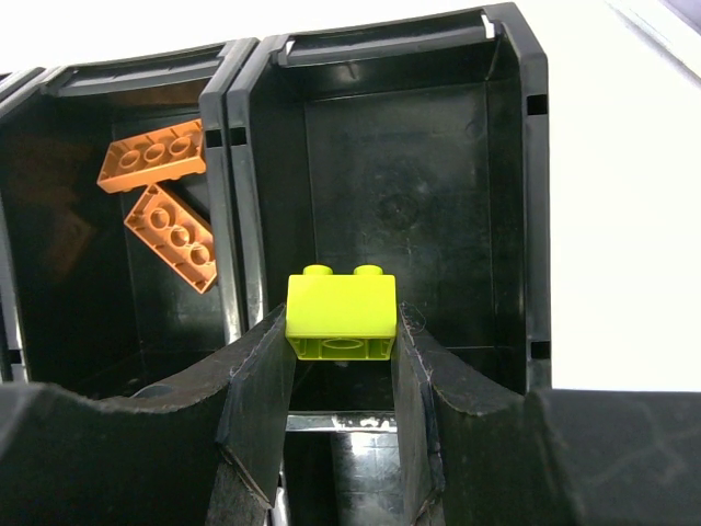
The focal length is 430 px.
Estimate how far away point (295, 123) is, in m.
0.220
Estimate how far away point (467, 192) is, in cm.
22.9
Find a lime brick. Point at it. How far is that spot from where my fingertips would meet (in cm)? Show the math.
Where the fingertips would meet: at (343, 314), depth ≈ 14.9 cm
Lime brick: at (341, 313), depth ≈ 13.3 cm
Forward = object depth - fingertip depth = 13.3 - 14.9 = -1.6 cm
Right of the fingertips ≈ 0.0 cm
Down from the fingertips ≈ -0.2 cm
Distance = √(forward² + right² + down²) = √((-1.6)² + 0.0² + (-0.2)²) = 1.6 cm
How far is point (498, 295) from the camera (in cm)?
21.9
